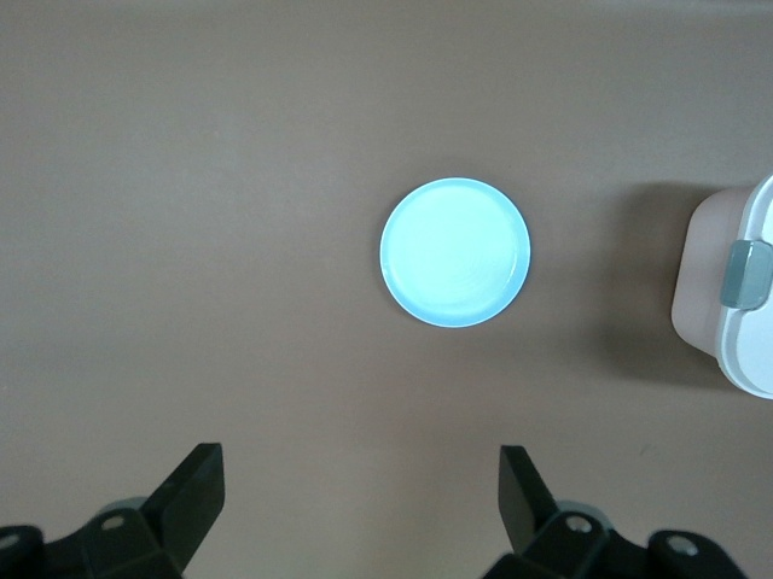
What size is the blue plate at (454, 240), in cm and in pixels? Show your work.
True span ≈ 18.6 cm
Opposite edges: (455, 177), (455, 327)
Span in pixels = 327 − 177 = 150 px
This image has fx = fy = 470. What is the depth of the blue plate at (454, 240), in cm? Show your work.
Depth = focal length × true span ÷ span in pixels = 470 × 18.6 ÷ 150 = 58.3 cm
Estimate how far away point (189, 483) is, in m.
0.125
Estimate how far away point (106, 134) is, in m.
0.590
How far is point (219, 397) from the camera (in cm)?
63.7
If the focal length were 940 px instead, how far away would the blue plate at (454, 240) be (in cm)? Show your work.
Depth = focal length × true span ÷ span in pixels = 940 × 18.6 ÷ 150 = 116.6 cm
